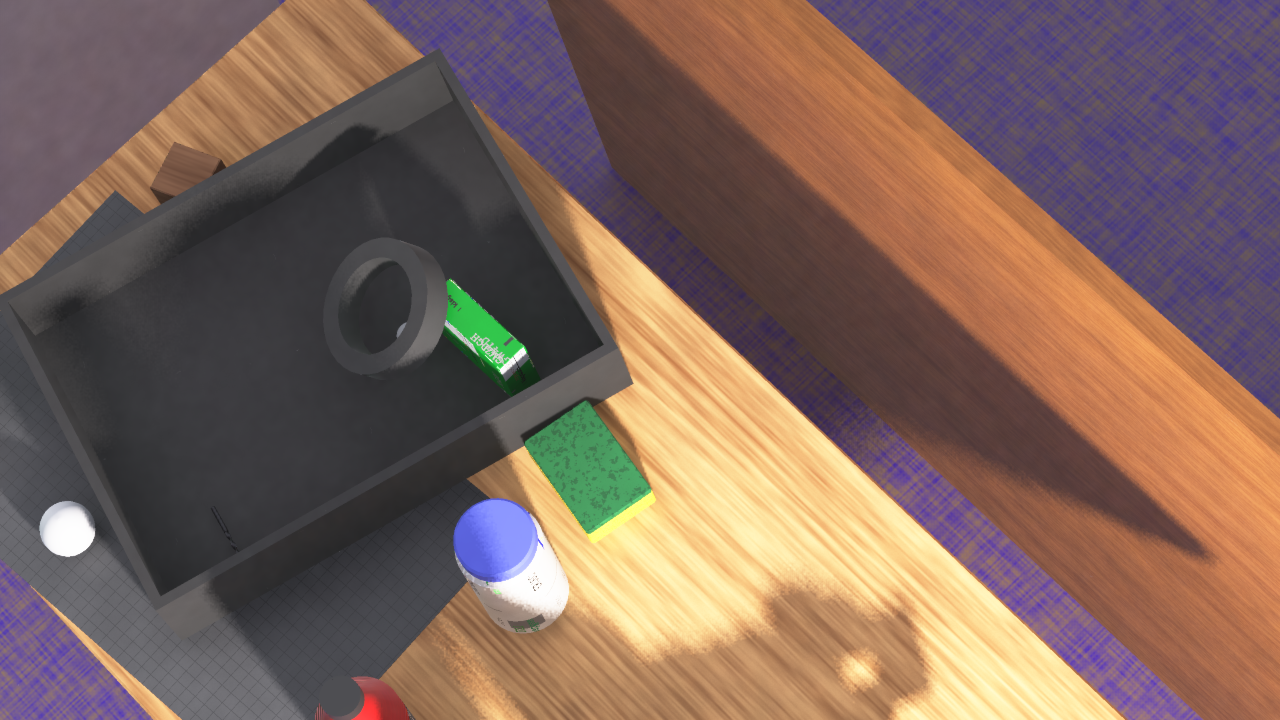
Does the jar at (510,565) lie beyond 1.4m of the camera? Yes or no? yes
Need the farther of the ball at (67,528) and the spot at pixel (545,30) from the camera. the spot at pixel (545,30)
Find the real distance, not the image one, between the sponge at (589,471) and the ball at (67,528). 0.41m
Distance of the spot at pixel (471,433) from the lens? 2.85m
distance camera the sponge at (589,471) 2.87m
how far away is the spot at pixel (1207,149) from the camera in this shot 3.69m
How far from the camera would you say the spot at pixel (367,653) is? 2.87m
